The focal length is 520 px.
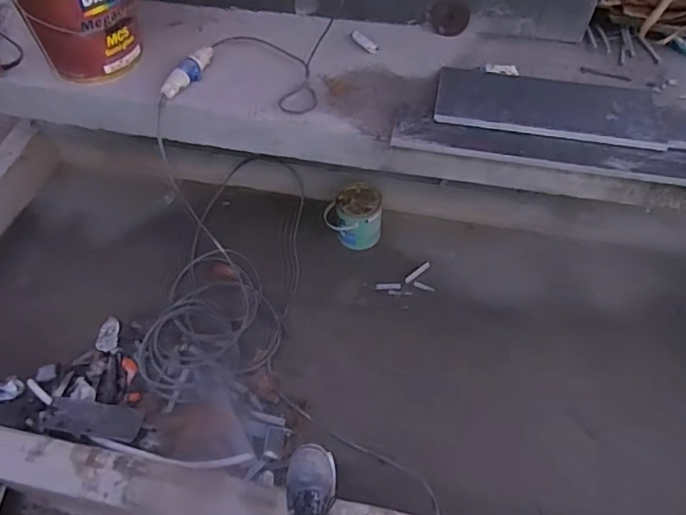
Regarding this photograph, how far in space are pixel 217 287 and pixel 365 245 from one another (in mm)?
566

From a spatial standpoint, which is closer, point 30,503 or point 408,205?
point 30,503

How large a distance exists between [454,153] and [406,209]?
759 mm

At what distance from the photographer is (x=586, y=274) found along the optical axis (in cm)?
191.9

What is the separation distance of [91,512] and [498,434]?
1.241 meters

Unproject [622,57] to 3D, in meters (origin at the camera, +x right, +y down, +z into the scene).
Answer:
(0.729, -0.521, 1.341)

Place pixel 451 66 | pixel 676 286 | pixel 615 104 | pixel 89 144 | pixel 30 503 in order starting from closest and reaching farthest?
pixel 615 104, pixel 451 66, pixel 30 503, pixel 676 286, pixel 89 144

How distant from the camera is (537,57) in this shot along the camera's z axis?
1.354 meters

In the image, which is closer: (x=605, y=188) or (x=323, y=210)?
(x=605, y=188)

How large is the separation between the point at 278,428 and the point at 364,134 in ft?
3.009

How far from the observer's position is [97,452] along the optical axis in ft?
4.540

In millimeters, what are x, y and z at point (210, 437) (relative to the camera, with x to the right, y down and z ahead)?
(-392, 530, 1546)

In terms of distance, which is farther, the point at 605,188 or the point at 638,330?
the point at 638,330

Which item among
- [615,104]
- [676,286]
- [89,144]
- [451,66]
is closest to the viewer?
[615,104]

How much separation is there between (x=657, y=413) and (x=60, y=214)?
7.607 ft

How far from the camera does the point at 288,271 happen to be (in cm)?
192.1

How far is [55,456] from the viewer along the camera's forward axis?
139.2 centimetres

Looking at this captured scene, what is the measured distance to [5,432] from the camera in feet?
4.656

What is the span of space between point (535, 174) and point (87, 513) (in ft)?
5.070

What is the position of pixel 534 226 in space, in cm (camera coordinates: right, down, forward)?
(70.8, -11.6, 192.1)

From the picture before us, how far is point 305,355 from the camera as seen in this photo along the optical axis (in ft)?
5.744

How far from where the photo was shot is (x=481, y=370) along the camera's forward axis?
1.723 meters

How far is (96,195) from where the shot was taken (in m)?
2.170
